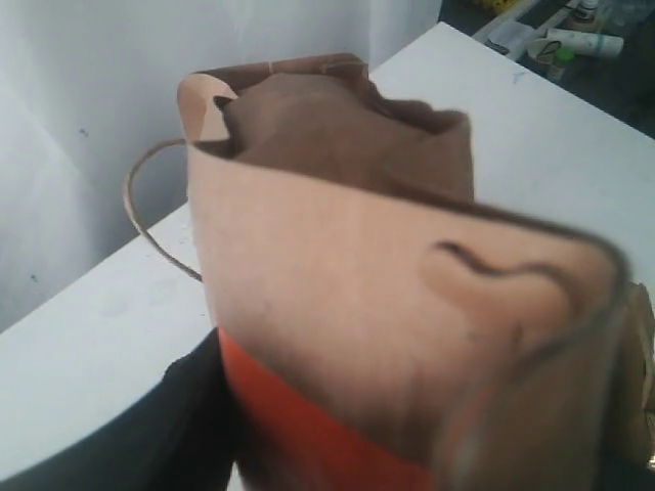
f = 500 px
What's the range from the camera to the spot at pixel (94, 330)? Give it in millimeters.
529

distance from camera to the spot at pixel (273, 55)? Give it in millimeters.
654

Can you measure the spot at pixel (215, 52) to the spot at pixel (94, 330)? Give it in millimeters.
334

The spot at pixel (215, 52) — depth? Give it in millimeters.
585

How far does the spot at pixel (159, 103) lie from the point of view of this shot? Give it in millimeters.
572

